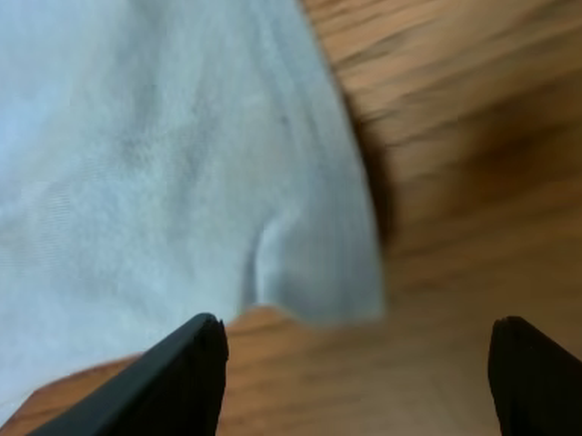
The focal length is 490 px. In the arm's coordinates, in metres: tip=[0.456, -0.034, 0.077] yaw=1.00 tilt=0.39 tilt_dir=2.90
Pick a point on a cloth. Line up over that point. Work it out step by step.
Cloth: pixel (120, 171)
Going straight down, the gripper lands at: (387, 242)
Gap right in the image ≈ -0.105 m
Gap up in the image ≈ 0.024 m
Image right, in the arm's axes = (cos(yaw), sin(yaw)) = (cos(1.00), sin(1.00)) = (0.540, 0.841)
Image up, in the arm's axes = (-sin(yaw), cos(yaw)) = (-0.841, 0.540)
Move = gap right * image right + gap up * image up = -0.105 * (0.540, 0.841) + 0.024 * (-0.841, 0.540) = (-0.077, -0.075) m
Goal = tip + move = (0.456, -0.034) + (-0.077, -0.075) = (0.379, -0.109) m
Length of the move = sqrt((-0.077)^2 + (-0.075)^2) = 0.107 m
Lined up before moving (within 0.02 m)? 0.107 >= 0.02, so no
